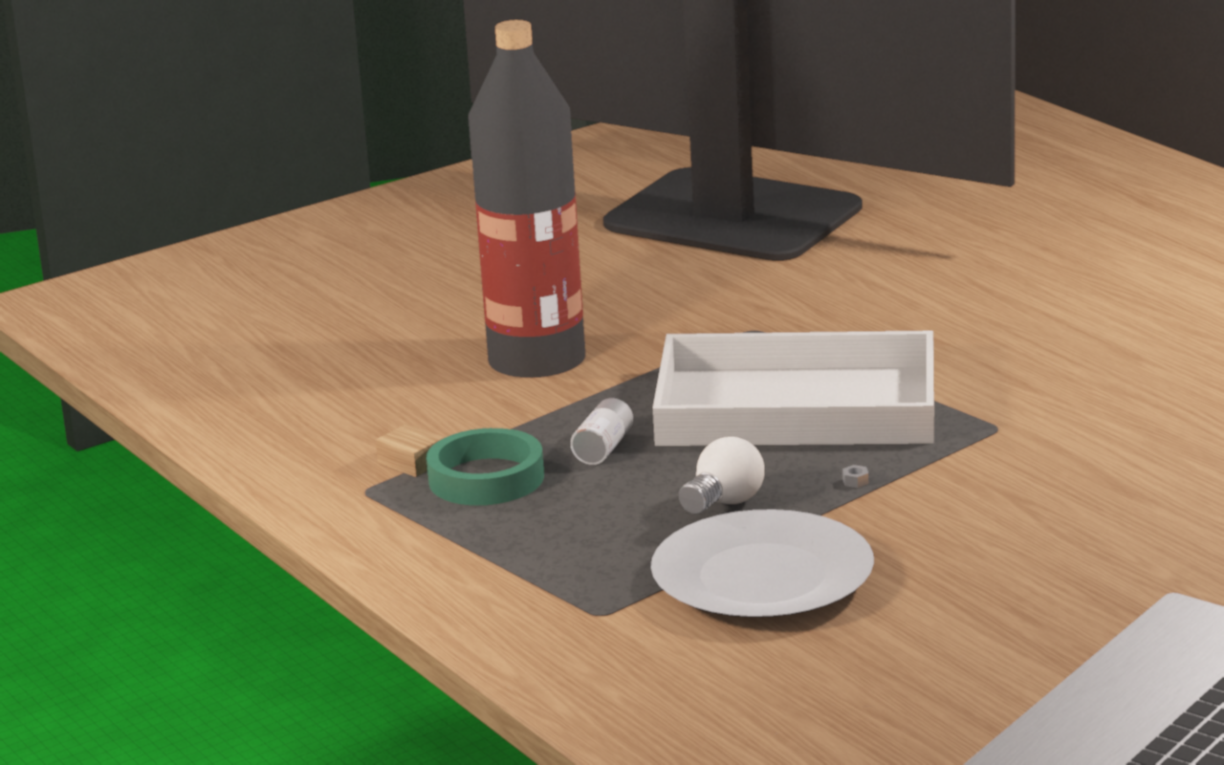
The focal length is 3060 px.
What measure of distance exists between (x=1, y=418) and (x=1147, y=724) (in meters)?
2.582

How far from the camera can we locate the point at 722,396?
103.71 inches

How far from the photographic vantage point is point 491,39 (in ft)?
10.119

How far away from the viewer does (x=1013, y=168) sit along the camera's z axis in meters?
2.830

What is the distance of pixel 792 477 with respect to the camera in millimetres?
2493

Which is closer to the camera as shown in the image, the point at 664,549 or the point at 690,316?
the point at 664,549

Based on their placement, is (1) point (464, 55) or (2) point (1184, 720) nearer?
(2) point (1184, 720)

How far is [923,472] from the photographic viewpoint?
98.07 inches

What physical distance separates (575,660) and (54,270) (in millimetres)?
2046

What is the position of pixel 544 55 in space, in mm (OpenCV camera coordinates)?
(-67, -327, 3058)

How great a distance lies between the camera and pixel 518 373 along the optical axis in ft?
8.863

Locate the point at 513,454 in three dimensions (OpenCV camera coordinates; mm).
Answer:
(-82, 60, 2547)

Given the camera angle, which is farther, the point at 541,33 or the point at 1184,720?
the point at 541,33

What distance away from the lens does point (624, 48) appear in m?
3.002

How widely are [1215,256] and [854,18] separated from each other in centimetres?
40.5

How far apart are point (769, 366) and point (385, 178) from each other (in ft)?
8.293

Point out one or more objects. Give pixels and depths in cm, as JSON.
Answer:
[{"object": "block", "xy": [405, 449], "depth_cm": 252.8}, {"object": "monitor", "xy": [775, 97], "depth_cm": 293.2}]

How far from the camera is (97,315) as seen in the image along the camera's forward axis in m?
2.883
